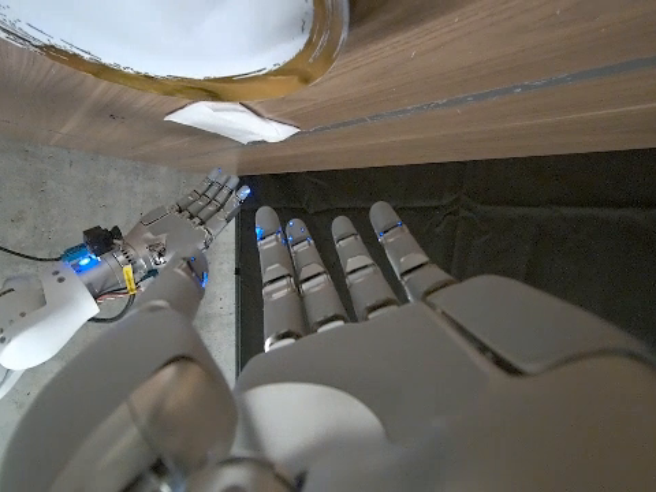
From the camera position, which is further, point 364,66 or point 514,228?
point 514,228

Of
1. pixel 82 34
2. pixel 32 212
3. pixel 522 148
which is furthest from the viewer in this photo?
pixel 32 212

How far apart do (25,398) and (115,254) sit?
77.8cm

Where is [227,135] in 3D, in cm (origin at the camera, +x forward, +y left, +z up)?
(49.7, 17.2, 17.0)

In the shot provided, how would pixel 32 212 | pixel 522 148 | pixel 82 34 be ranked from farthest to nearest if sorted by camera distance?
pixel 32 212 → pixel 522 148 → pixel 82 34

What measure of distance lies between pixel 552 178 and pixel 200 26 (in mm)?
507

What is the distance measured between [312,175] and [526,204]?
0.473 meters

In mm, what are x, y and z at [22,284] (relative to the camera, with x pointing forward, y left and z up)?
(298, 346, -40)

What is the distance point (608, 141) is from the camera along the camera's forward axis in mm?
426

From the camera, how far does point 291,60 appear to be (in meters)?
0.244

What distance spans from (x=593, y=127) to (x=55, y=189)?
3.603 ft

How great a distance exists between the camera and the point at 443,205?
59.2 cm

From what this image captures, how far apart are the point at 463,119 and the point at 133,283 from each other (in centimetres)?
44.6

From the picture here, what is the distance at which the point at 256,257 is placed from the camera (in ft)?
3.378

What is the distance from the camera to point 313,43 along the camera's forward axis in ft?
0.718

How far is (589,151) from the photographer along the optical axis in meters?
0.471

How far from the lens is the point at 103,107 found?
1.329ft

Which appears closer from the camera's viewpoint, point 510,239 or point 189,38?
point 189,38

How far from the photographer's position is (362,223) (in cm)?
70.9

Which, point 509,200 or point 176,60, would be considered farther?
point 509,200

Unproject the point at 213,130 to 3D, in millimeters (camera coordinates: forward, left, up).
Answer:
(472, 186, 171)

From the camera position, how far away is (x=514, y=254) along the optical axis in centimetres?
52.0

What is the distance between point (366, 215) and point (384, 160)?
12.3 cm
